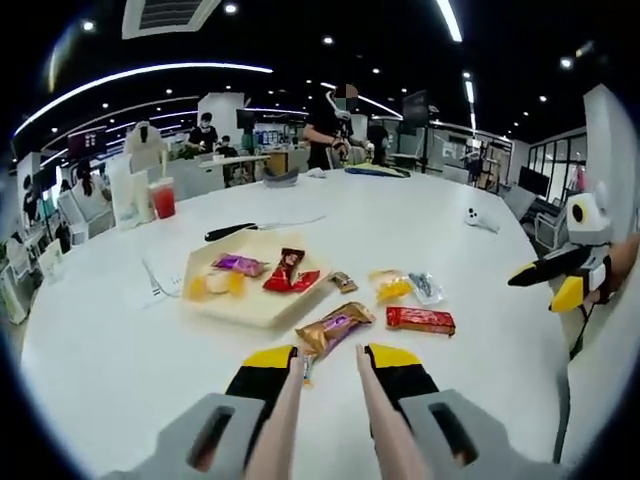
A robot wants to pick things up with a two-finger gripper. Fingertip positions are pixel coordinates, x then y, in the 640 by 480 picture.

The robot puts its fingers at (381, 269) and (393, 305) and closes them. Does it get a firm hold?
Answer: Yes

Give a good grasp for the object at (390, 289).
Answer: [[367, 290], [417, 299]]

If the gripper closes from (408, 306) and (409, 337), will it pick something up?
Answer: Yes

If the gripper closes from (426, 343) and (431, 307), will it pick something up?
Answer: Yes

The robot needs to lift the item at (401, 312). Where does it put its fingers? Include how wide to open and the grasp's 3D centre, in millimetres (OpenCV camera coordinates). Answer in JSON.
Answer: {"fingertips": [[419, 306], [420, 340]], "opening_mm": 57, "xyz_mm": [113, 90, 225]}

